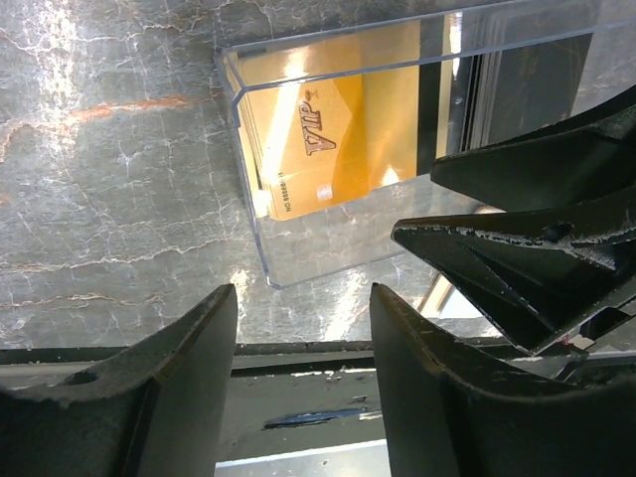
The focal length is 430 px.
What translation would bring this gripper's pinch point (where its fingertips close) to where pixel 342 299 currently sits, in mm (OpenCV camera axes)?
(23, 25, 164)

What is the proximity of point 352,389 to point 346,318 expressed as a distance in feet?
0.309

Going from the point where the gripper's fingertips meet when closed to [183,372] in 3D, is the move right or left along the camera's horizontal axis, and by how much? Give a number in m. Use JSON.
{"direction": "left", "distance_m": 0.020}

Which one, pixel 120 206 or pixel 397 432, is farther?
pixel 120 206

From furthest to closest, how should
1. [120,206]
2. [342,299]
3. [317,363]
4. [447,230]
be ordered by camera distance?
[317,363], [342,299], [120,206], [447,230]

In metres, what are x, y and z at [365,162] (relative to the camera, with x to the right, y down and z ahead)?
(0.025, -0.041, 0.234)

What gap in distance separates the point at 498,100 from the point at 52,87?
0.735 feet

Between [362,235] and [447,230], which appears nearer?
[447,230]

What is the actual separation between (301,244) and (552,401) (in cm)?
23.2

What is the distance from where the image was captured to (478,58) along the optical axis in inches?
9.02

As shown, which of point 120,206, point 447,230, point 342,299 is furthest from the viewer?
point 342,299

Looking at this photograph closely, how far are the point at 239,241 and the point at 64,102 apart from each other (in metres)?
0.114

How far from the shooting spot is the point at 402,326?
10.3cm

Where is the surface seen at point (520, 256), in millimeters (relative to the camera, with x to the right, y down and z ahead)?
(78, 7, 167)

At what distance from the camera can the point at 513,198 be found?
8.47 inches

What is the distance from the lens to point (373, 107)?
221mm

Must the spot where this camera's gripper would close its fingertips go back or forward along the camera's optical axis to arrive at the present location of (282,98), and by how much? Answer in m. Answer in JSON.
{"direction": "forward", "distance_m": 0.049}

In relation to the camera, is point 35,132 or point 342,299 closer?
point 35,132

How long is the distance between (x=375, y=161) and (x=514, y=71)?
0.088 meters

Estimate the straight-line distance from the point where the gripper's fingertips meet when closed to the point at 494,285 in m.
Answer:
0.090

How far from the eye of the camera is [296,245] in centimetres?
27.1

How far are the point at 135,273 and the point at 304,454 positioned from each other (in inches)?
10.90

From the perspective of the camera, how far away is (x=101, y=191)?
0.694 ft

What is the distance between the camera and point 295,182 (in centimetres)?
22.6

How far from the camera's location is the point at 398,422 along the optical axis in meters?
0.099

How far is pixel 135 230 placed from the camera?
0.755 ft

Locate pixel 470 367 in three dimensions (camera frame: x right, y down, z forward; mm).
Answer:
(28, 24, 79)
